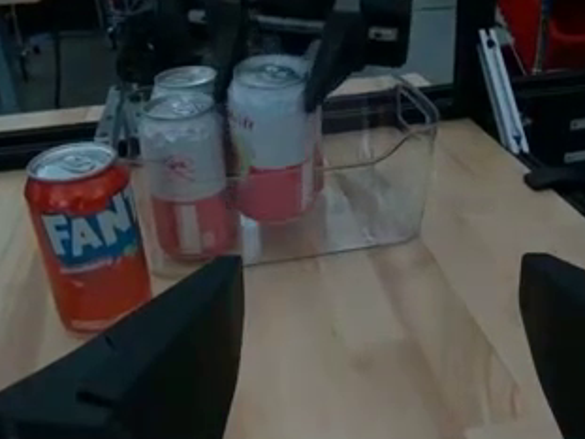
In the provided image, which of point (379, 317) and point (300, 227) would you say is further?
point (300, 227)

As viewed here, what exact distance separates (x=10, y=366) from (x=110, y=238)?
0.109m

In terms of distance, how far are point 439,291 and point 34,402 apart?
41.1 centimetres

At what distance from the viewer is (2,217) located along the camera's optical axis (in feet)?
1.933

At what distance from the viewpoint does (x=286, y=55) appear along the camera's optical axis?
47.3cm

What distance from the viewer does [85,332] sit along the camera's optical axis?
0.436m

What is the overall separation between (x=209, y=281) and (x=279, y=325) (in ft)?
1.120

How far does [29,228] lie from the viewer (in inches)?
22.38

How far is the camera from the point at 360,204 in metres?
0.567

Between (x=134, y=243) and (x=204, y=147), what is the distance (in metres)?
0.090

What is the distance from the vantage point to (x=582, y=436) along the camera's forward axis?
0.086 meters

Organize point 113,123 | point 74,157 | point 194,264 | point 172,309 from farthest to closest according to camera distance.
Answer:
1. point 113,123
2. point 194,264
3. point 74,157
4. point 172,309

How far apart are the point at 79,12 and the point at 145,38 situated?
10.072 ft

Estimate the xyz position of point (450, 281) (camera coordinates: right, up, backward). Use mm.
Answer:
(120, -47, -460)

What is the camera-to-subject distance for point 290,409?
0.366 meters

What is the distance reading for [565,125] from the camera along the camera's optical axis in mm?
745

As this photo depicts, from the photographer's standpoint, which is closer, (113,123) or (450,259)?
(450,259)

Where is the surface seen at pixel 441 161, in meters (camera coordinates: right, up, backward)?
(0.158, 0.062, -0.637)

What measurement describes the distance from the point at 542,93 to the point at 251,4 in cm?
42.0

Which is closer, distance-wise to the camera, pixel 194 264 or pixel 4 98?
pixel 194 264

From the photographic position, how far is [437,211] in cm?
54.9

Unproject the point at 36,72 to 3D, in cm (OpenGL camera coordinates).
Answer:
(-136.3, 78.5, -325.8)

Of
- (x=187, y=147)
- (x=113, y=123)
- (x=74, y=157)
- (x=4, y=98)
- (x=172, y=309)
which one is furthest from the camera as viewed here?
(x=4, y=98)
